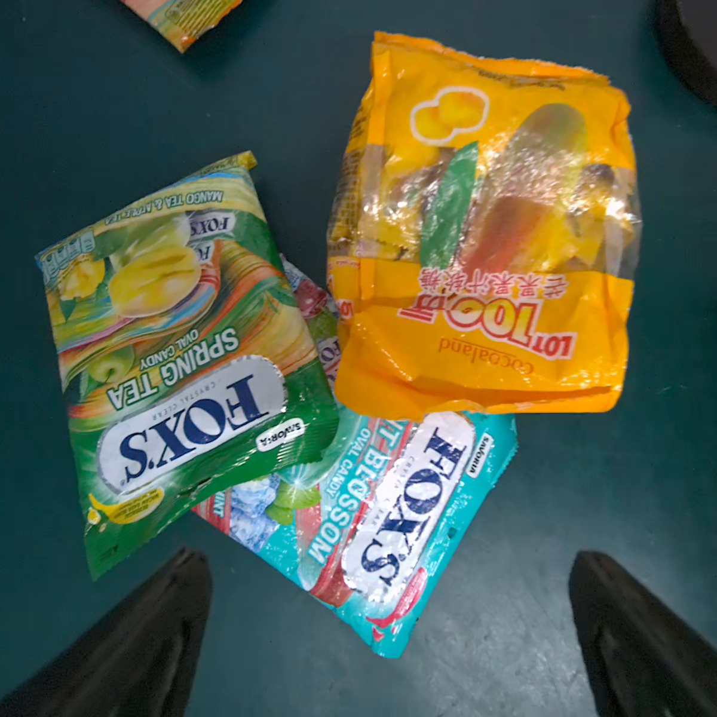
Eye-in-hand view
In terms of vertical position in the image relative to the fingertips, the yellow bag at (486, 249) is further up.
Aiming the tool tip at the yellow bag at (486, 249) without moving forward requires 46 millimetres to the right and 40 millimetres up.
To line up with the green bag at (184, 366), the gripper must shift left.
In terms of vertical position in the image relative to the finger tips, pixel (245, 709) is further down.
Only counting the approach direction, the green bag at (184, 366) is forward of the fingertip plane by 106 millimetres.
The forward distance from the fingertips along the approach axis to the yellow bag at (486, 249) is 129 millimetres.
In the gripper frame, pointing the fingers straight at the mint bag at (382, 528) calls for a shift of 4 millimetres to the left and 77 millimetres down.
